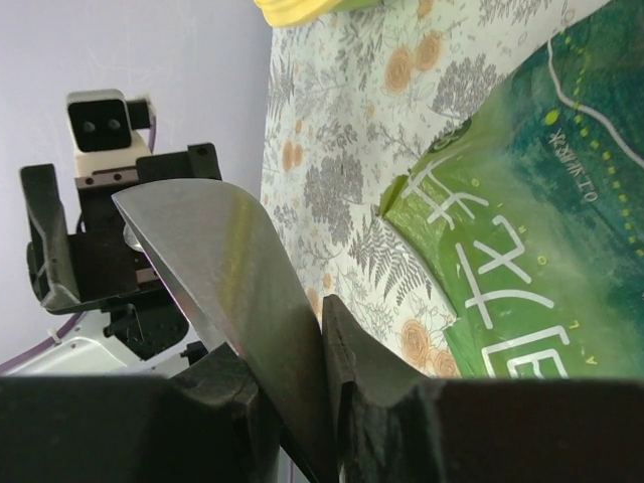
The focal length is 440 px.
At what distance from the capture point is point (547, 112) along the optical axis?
0.150 meters

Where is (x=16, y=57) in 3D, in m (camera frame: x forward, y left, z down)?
(0.603, 0.436, -0.262)

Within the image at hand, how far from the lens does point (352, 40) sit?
1.508 ft

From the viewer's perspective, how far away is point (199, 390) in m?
0.038

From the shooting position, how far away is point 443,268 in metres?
0.221

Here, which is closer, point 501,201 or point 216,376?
point 216,376

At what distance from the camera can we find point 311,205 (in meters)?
0.561

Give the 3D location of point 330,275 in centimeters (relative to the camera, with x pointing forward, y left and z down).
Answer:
(51.6, -0.9, 4.0)

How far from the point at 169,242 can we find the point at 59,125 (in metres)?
0.670

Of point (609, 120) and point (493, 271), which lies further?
point (493, 271)

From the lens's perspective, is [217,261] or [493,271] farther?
[493,271]

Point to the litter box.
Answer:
[300, 10]

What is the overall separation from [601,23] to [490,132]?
0.050m

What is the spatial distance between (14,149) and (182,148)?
0.809ft

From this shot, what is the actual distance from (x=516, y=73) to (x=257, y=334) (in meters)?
0.160

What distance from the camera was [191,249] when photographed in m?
0.112

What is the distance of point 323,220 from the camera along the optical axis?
53.3 cm

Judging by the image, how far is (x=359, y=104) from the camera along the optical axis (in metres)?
0.447
